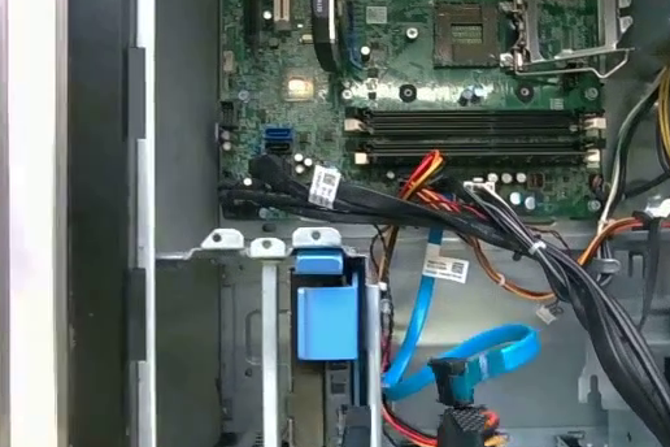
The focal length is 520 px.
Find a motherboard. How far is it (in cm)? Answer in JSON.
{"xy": [387, 39], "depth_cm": 33.3}
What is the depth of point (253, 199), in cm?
28.0
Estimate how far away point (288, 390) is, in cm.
19.3
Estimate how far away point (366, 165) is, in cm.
32.9
